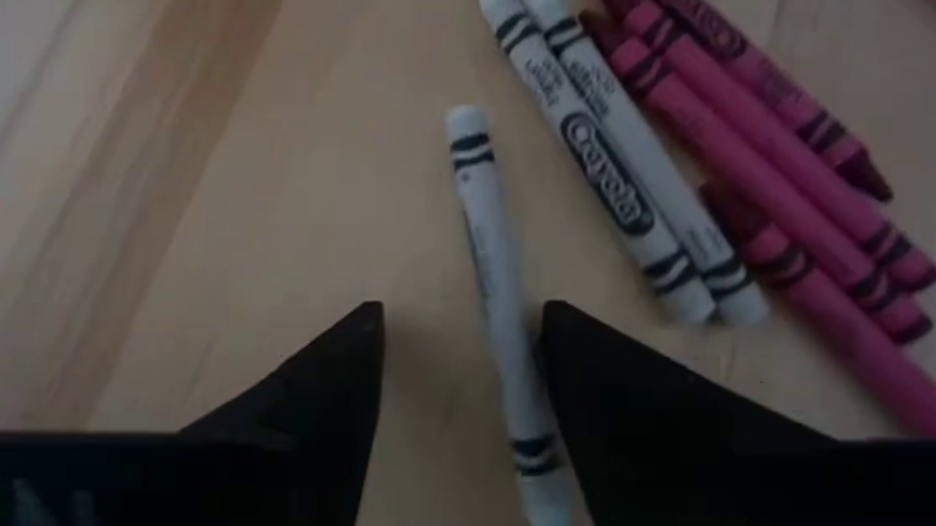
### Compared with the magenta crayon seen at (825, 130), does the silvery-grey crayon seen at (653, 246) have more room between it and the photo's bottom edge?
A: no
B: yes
A

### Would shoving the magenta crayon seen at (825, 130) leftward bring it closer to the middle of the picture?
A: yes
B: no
A

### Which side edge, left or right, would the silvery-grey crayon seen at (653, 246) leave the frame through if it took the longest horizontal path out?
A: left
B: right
A

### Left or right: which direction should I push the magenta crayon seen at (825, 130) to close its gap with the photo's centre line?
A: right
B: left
B

